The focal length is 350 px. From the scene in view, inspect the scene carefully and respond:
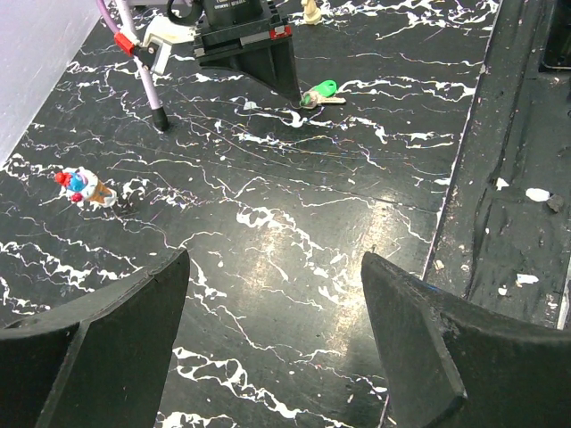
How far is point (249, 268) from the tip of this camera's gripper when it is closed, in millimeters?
219

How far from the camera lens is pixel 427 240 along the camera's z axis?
312 millimetres

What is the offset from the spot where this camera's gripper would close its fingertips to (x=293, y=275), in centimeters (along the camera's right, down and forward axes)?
(1.7, 3.9, 19.4)

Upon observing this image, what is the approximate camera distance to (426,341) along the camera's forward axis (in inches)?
3.33

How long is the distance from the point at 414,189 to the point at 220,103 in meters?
0.281

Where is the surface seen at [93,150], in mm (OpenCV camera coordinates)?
(-286, -103, 535)

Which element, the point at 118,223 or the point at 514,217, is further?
the point at 118,223

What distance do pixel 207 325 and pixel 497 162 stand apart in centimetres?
32.1

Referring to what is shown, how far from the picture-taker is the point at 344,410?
0.284m

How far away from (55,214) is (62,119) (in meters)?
0.196

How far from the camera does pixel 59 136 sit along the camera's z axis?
22.92 inches

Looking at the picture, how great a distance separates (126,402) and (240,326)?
0.858ft

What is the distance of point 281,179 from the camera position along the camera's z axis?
39.2 centimetres

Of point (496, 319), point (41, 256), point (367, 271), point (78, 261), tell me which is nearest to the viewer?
point (496, 319)

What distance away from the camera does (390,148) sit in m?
0.359

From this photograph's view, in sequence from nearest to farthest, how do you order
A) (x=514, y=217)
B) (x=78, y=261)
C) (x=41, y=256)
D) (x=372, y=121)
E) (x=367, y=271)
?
(x=367, y=271) → (x=514, y=217) → (x=372, y=121) → (x=78, y=261) → (x=41, y=256)

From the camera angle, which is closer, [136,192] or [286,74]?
[286,74]

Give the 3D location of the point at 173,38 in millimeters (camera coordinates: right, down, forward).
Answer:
(-106, -179, 348)

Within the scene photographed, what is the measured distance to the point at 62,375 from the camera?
62mm

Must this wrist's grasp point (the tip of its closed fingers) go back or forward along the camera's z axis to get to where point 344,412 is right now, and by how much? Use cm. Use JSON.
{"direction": "forward", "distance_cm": 13.4}

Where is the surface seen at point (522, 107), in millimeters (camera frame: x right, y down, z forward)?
(235, -106, 333)

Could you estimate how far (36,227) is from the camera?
51.2 centimetres

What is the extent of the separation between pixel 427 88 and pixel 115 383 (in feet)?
1.285

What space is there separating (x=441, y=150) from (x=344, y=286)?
0.163 metres

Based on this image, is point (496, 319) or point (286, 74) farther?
point (286, 74)

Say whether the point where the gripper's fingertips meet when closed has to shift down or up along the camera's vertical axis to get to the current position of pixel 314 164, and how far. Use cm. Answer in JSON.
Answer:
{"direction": "up", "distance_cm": 7.6}

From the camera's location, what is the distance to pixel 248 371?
0.323m
